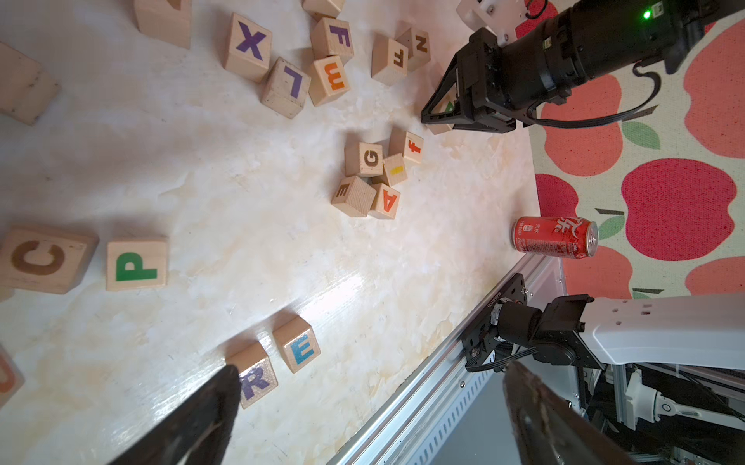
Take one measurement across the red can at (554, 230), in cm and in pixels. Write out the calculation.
Physical size: about 6.1 cm
Edge pixels: (554, 255), (555, 217)
Apparent size = sqrt((555 - 554)^2 + (255 - 217)^2) = 38 px
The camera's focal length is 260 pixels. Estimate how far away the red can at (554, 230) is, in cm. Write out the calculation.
Depth = focal length * physical size / apparent size = 260 * 6.1 / 38 = 41.7 cm
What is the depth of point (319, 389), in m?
0.272
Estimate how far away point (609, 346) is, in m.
0.319
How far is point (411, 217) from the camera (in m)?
0.342
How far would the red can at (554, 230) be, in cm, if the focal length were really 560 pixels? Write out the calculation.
Depth = focal length * physical size / apparent size = 560 * 6.1 / 38 = 89.9 cm
